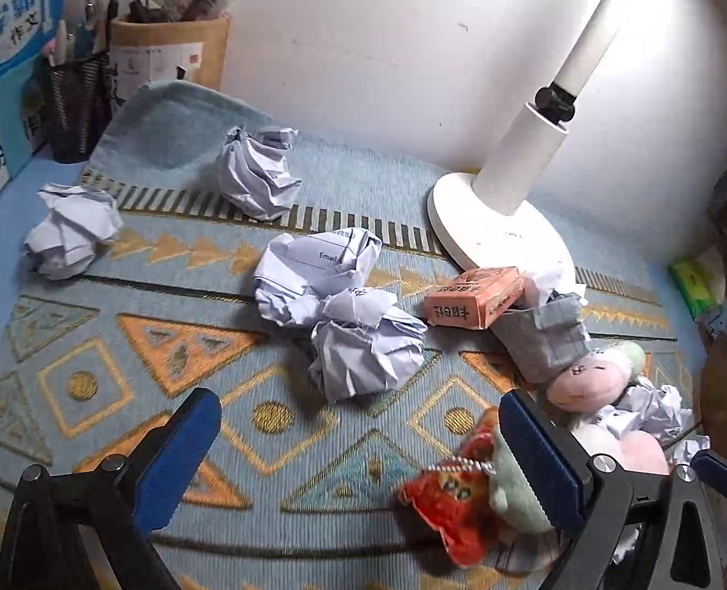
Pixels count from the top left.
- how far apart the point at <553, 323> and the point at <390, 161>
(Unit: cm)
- ~21 centimetres
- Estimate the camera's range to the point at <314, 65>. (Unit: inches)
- ~9 inches
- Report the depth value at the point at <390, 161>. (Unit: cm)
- ~30 centimetres
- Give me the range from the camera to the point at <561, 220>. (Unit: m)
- ~0.36 metres
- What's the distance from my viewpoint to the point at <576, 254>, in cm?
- ~32 centimetres
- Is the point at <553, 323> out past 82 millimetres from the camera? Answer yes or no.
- yes
